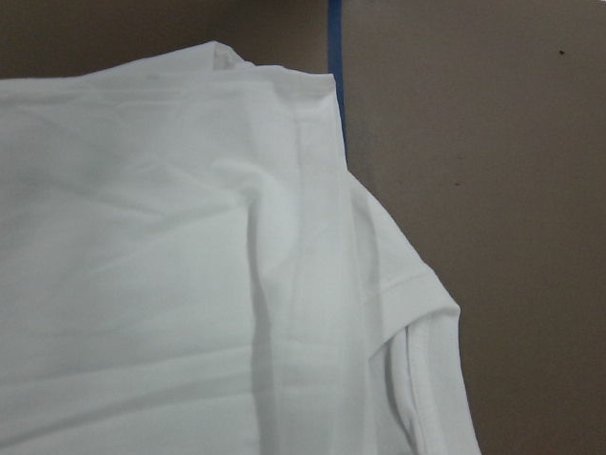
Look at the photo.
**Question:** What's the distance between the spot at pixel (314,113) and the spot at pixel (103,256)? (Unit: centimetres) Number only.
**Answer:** 14.6

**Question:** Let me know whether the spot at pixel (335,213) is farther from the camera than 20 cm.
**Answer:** yes

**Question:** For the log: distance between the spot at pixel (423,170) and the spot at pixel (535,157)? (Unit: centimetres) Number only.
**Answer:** 8.5

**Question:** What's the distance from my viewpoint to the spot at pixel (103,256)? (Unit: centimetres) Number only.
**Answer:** 20.6

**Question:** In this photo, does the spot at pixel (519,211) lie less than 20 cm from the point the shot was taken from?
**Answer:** no

